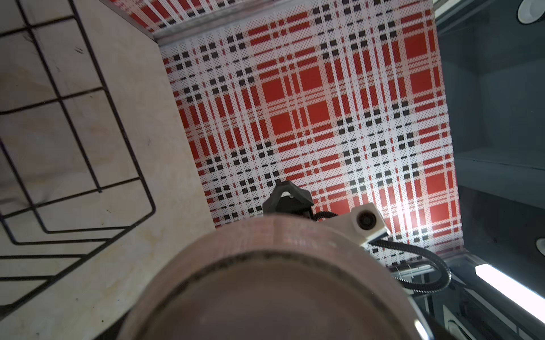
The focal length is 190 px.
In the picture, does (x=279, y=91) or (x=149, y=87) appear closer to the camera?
(x=149, y=87)

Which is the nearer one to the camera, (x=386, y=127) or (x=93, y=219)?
(x=93, y=219)

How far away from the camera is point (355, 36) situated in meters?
0.661

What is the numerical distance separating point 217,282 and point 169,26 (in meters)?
0.813

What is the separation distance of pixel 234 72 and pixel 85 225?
58.4 centimetres

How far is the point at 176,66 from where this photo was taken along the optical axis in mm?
690

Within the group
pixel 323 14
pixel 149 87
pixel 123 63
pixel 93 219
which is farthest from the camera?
pixel 323 14

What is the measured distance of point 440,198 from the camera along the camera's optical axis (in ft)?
2.428

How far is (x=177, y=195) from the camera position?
0.529m

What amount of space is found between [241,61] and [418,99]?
2.117 feet

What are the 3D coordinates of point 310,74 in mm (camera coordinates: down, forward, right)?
(-311, 683, 119)

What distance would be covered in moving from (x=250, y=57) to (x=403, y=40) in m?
0.531

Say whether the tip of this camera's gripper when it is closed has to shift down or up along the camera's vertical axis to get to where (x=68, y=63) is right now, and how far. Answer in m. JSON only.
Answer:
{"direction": "up", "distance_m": 0.216}

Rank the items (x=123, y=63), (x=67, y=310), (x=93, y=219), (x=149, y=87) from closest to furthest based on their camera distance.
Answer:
(x=67, y=310) → (x=93, y=219) → (x=123, y=63) → (x=149, y=87)

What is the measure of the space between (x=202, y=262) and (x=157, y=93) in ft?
2.059

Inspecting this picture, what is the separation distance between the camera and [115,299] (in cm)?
30.4

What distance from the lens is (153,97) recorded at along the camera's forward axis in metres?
0.531

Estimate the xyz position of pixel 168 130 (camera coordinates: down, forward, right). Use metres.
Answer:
(-0.104, 0.559, -0.316)

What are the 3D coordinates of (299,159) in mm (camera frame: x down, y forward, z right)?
(-32, 730, 86)

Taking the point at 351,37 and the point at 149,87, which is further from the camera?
the point at 351,37

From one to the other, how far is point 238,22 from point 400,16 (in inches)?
21.66

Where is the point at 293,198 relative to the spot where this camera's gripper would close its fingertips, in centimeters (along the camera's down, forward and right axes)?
(-1.3, 16.1, 2.4)

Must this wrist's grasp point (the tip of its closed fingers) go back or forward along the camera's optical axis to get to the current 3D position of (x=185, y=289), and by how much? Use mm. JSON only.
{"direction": "back", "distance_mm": 35}

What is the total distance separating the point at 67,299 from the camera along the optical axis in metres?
0.247

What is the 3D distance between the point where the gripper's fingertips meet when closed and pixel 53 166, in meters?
0.359

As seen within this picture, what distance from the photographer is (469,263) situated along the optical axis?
72.8 centimetres

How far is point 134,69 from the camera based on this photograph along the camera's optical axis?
0.481 metres
